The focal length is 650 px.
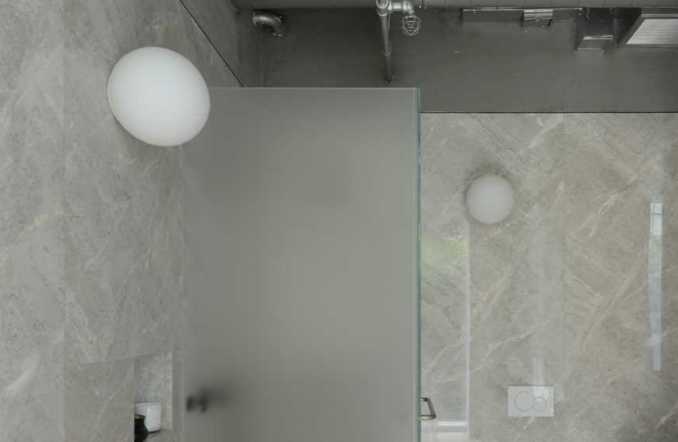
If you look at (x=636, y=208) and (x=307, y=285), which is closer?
(x=307, y=285)

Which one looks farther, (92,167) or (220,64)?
(220,64)

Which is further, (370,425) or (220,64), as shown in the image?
(220,64)

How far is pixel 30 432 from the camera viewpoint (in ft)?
4.09

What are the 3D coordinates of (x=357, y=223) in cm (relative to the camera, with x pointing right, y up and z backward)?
(7, -2, -196)

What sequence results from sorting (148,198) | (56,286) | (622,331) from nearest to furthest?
(56,286) → (148,198) → (622,331)

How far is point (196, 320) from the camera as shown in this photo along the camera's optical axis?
6.47 feet

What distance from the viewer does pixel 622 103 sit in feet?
10.0

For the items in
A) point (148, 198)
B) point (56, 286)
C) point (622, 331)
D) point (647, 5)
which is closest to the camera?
point (56, 286)

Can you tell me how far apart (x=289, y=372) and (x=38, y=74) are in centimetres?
100

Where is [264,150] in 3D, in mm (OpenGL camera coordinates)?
(-209, 193, -2023)

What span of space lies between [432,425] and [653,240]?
4.48ft

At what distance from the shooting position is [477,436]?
288cm

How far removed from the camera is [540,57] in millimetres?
3133

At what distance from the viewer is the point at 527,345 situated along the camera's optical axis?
2.92 metres

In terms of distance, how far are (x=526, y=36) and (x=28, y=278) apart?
2.58 metres

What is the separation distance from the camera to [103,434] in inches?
60.0

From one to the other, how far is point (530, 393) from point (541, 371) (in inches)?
4.8

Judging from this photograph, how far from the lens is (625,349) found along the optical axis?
9.40 feet

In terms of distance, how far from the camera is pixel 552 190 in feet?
9.92

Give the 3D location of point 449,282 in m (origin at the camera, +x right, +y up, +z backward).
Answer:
(0.53, -0.30, -3.00)

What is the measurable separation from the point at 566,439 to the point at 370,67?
2000 mm

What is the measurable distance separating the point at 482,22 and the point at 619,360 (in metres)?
1.73
